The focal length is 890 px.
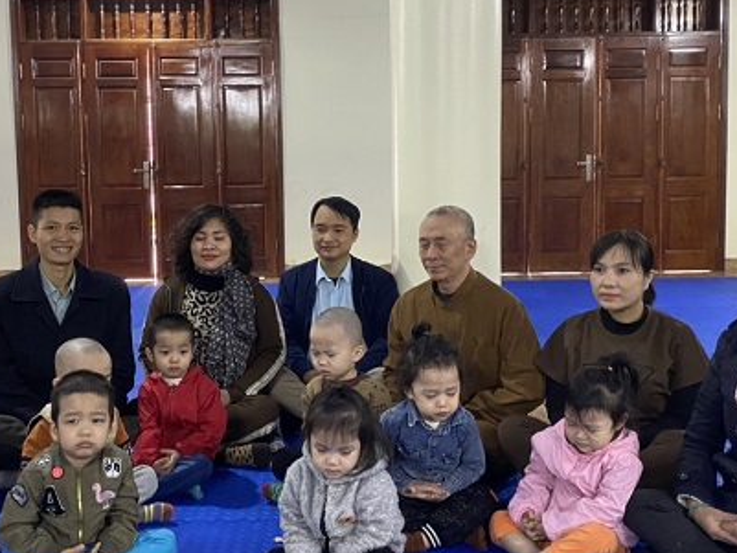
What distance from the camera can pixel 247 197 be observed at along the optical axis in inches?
391

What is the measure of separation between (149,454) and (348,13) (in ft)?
24.7

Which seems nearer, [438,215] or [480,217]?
[438,215]

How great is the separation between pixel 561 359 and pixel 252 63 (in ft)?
24.3

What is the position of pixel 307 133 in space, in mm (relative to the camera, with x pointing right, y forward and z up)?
(-681, 9918, 1605)

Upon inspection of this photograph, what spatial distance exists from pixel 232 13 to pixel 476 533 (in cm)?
833

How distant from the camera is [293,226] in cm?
1000

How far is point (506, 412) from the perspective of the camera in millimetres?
3286

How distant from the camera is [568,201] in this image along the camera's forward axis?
10072 millimetres

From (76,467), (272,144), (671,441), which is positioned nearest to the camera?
(76,467)

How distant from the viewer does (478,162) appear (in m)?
3.88

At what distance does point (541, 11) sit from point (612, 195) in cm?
223

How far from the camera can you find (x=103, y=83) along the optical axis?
9.67 m

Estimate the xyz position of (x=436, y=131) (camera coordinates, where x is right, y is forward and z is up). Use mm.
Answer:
(292, 3857, 628)

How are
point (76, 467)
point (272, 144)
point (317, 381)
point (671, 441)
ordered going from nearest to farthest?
point (76, 467), point (671, 441), point (317, 381), point (272, 144)

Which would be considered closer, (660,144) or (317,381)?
(317,381)

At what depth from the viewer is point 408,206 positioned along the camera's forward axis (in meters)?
3.96

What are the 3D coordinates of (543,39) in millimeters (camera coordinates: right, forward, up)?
(1918, 9866, 2614)

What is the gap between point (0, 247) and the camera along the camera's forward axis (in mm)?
9806

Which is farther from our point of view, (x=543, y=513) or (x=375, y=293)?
(x=375, y=293)

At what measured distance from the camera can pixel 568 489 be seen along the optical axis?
2.72 metres

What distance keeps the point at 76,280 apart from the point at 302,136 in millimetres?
6527

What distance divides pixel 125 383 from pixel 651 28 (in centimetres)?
838
